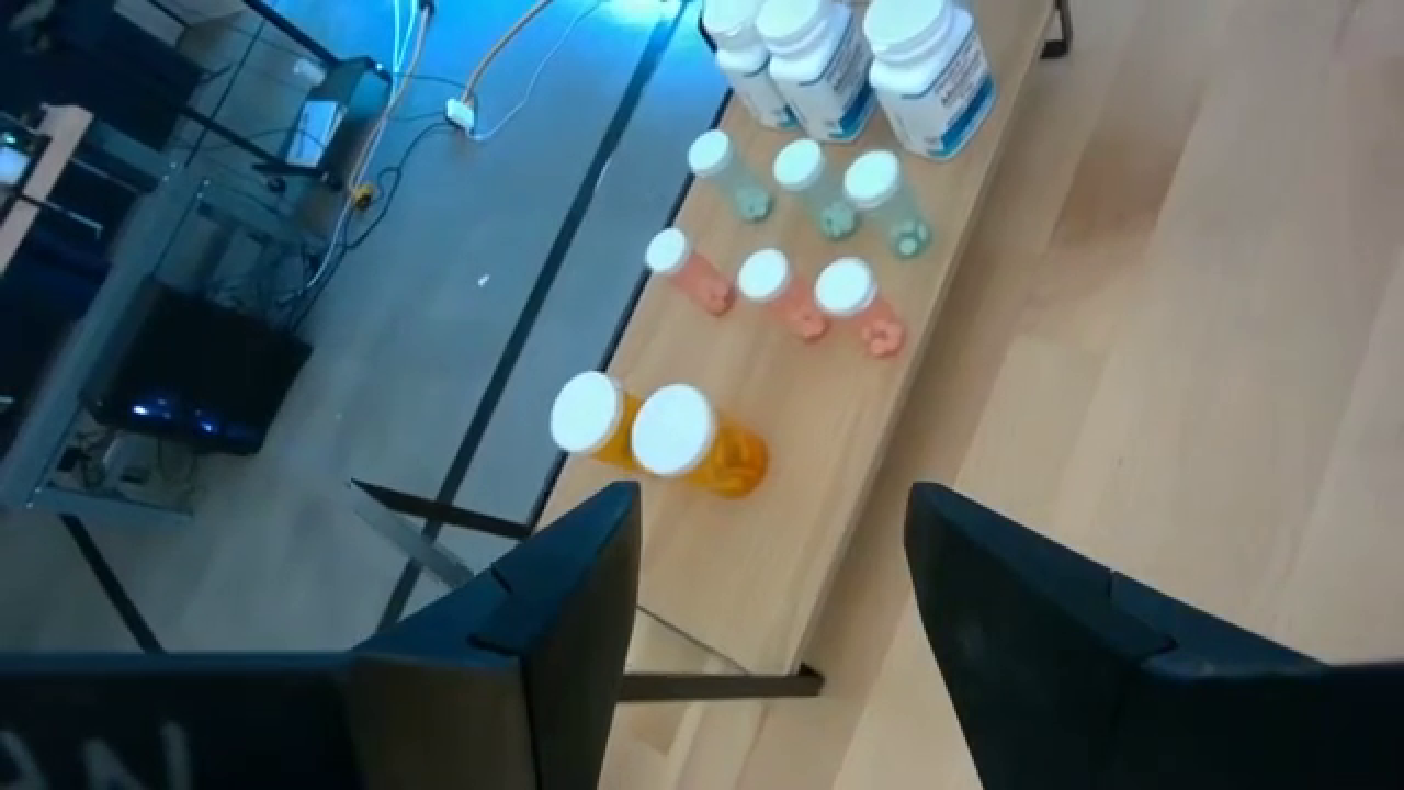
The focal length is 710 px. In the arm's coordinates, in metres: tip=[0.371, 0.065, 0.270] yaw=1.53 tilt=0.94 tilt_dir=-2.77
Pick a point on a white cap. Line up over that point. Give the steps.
White cap: at (674, 424)
Going straight down, the gripper lands at: (1026, 689)
Error right in the picture ≈ -0.120 m
Error up in the picture ≈ 0.115 m
Picture right, in the arm's axes = (cos(yaw), sin(yaw)) = (cos(1.53), sin(1.53)) = (0.041, 0.999)
Picture up, in the arm's axes = (-sin(yaw), cos(yaw)) = (-0.999, 0.041)
Move = error right × picture right + error up × picture up = -0.120 × (0.041, 0.999) + 0.115 × (-0.999, 0.041) = (-0.120, -0.115) m
Goal = tip + move = (0.371, 0.065) + (-0.120, -0.115) = (0.251, -0.050) m
Length of the move = √((-0.120)² + (-0.115)²) = 0.166 m
Lined up already (within 0.02 m)? 0.166 ≥ 0.02, so no
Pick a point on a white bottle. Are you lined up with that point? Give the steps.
White bottle: at (933, 80)
Going straight down, the gripper lands at: (1026, 689)
Error right in the picture ≈ 0.026 m (as if seen from straight overhead; perspective puts the point's pixel left of the landing spot)
Error up in the picture ≈ 0.261 m
Picture right, in the arm's axes = (cos(yaw), sin(yaw)) = (cos(1.53), sin(1.53)) = (0.041, 0.999)
Picture up, in the arm's axes = (-sin(yaw), cos(yaw)) = (-0.999, 0.041)
Move = error right × picture right + error up × picture up = 0.026 × (0.041, 0.999) + 0.261 × (-0.999, 0.041) = (-0.260, 0.037) m
Goal = tip + move = (0.371, 0.065) + (-0.260, 0.037) = (0.111, 0.102) m
Length of the move = √((-0.260)² + 0.037²) = 0.263 m
Lined up (within 0.02 m)? 0.263 ≥ 0.02, so no
